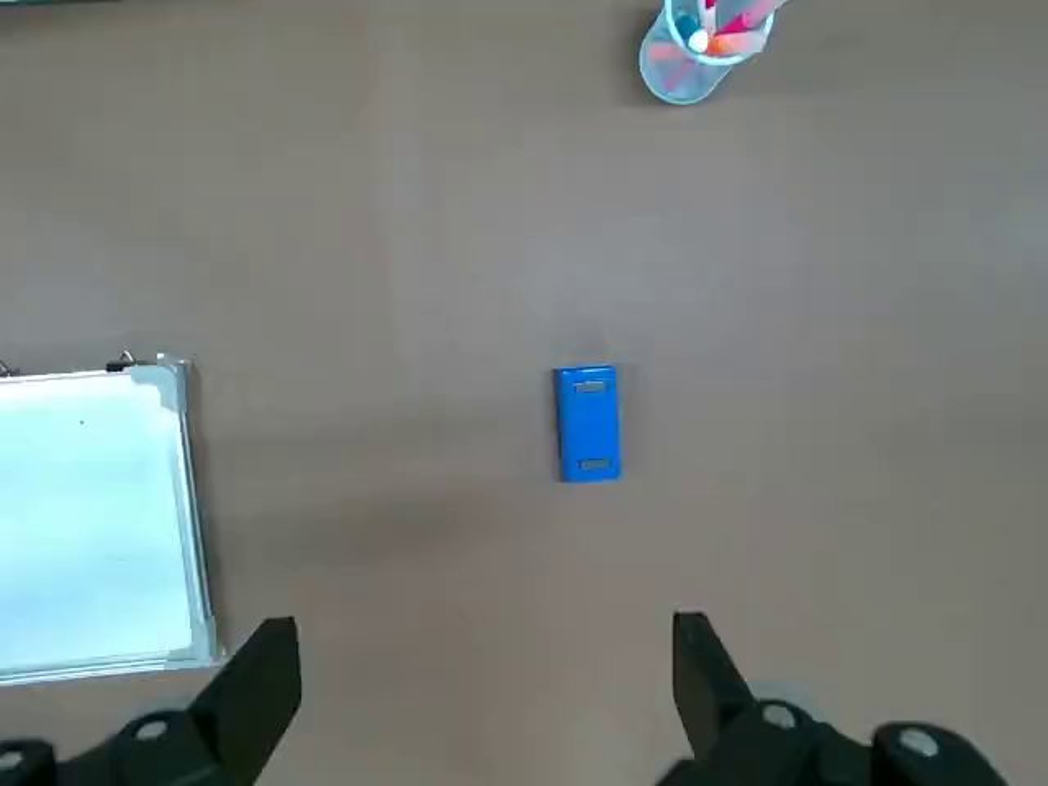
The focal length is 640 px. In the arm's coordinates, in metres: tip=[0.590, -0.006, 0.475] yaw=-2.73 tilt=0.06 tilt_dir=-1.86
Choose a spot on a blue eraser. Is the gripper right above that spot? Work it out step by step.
Blue eraser: pixel (587, 392)
Going straight down, the gripper lands at: (499, 420)
Gap right in the picture ≈ 0.081 m
Gap up in the picture ≈ 0.029 m
Picture right, in the arm's axes = (cos(yaw), sin(yaw)) = (cos(-2.73), sin(-2.73)) = (-0.916, -0.400)
Picture up, in the arm's axes = (-sin(yaw), cos(yaw)) = (0.400, -0.916)
Move = gap right * picture right + gap up * picture up = 0.081 * (-0.916, -0.400) + 0.029 * (0.400, -0.916) = (-0.063, -0.059) m
New position = tip + move = (0.590, -0.006) + (-0.063, -0.059) = (0.527, -0.065) m
Distance to move = sqrt((-0.063)^2 + (-0.059)^2) = 0.086 m
Lined up (within 0.02 m)? 0.086 >= 0.02, so no
